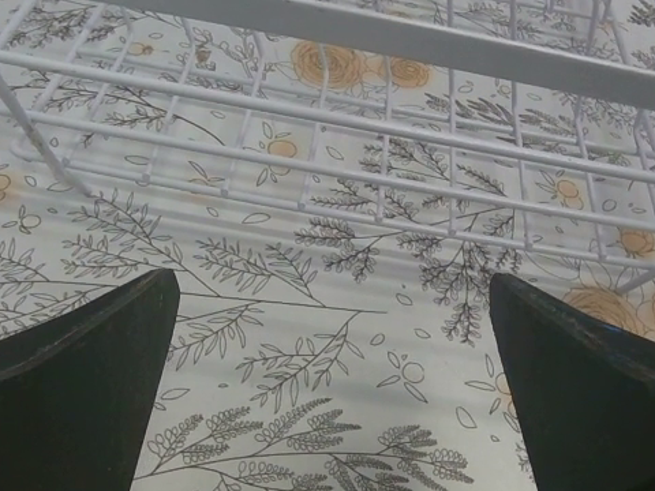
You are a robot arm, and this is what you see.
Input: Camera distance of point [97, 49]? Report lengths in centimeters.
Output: 25.9 cm
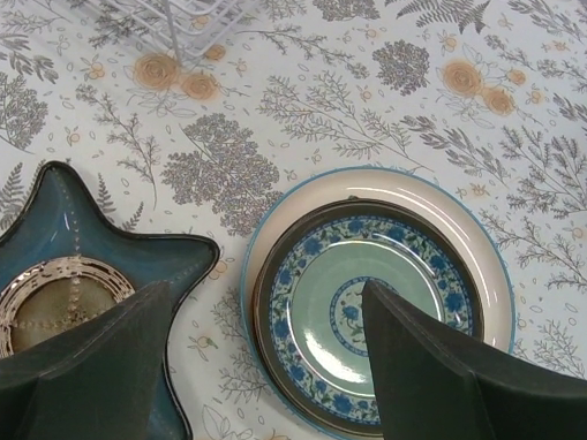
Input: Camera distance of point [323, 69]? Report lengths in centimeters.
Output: 42.6 cm
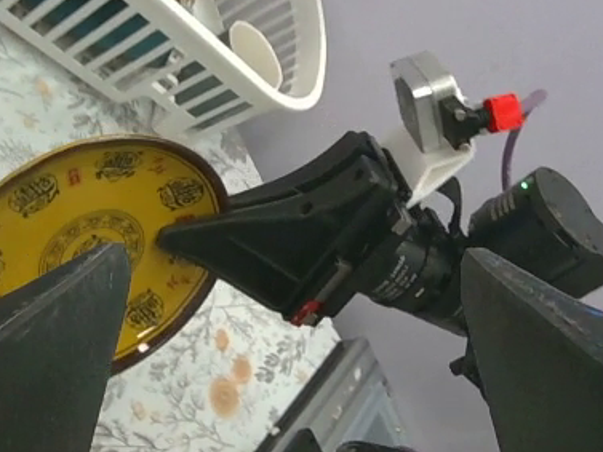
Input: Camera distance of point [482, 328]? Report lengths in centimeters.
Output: 13.5 cm
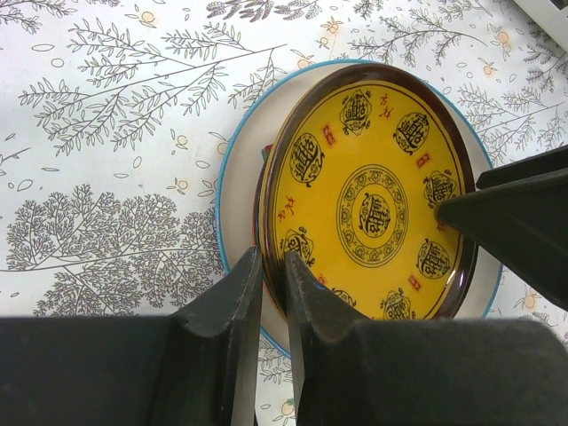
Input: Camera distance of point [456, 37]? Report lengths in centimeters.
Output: 29.7 cm
